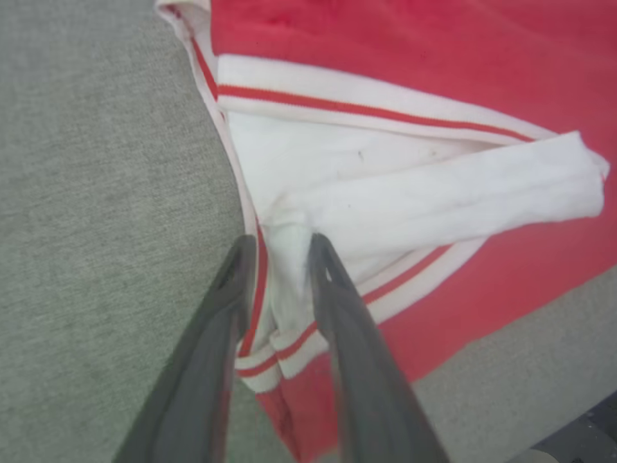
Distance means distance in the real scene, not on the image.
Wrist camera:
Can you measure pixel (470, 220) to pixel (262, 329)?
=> 93 millimeters
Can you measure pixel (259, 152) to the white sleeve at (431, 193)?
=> 71 millimeters
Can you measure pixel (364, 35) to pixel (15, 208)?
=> 164 millimeters
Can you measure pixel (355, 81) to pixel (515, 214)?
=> 88 millimeters
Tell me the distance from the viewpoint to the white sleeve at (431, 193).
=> 126 millimeters
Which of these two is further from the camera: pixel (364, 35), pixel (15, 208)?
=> pixel (364, 35)
